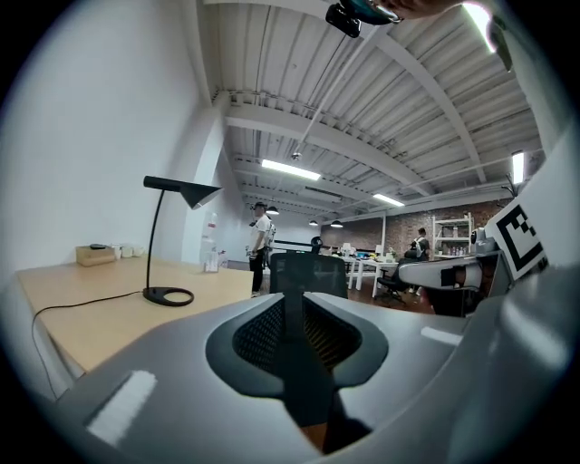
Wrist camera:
### I'd like the distance from the camera to point (x=402, y=231). Measure in m. Number only.
4.00

### Is point (x=369, y=263) nearer the camera than point (x=193, y=126) is?
No.

### Tell me which of point (x=275, y=137) and point (x=215, y=110) sits nearer to the lens.
point (x=215, y=110)

### Find which of point (x=362, y=169) and point (x=227, y=214) lies farther from the camera.
point (x=227, y=214)

### Distance from point (x=275, y=137) to point (x=402, y=231)? Measure in m. Number only.
4.92

